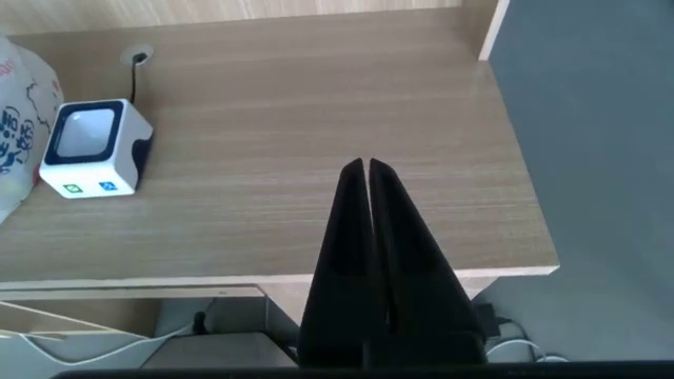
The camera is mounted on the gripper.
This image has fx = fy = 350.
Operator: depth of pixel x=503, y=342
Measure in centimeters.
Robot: 99.0 centimeters from the camera.
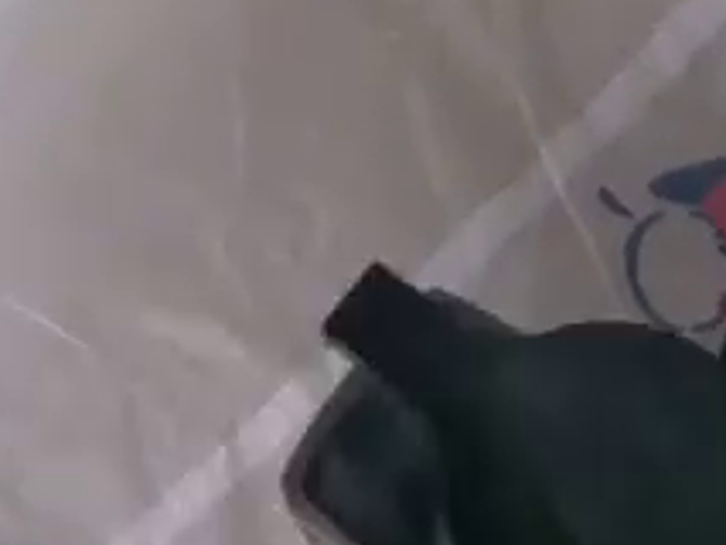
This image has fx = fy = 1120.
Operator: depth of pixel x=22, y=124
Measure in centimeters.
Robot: 22.4 centimeters from the camera.
